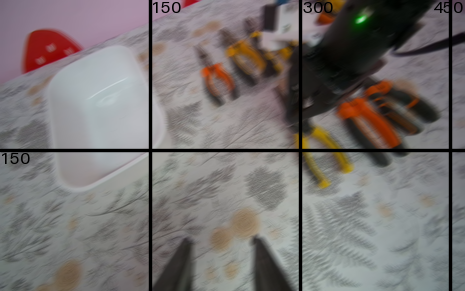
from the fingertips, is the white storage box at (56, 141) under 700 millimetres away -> yes
